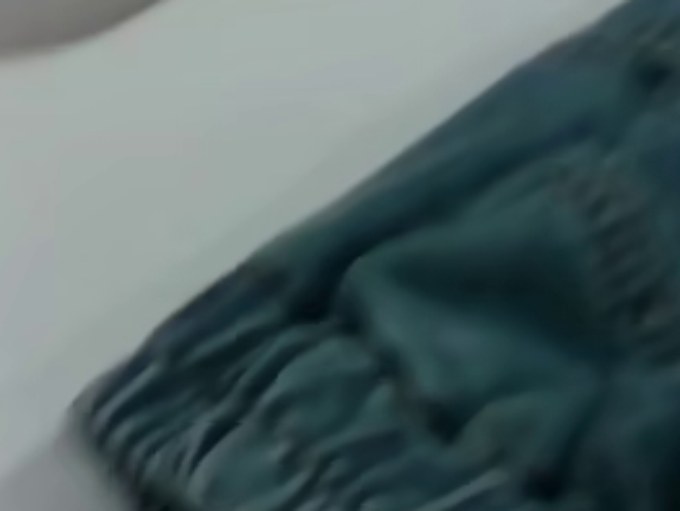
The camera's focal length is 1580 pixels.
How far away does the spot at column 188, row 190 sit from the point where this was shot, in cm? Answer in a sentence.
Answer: It's 33.8 cm away.
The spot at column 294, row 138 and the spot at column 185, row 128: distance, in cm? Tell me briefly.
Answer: Around 2.4 cm.
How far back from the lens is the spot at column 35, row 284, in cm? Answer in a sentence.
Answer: I'd estimate 32.2 cm.
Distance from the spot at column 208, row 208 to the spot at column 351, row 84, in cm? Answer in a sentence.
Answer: I'd say 4.7 cm.
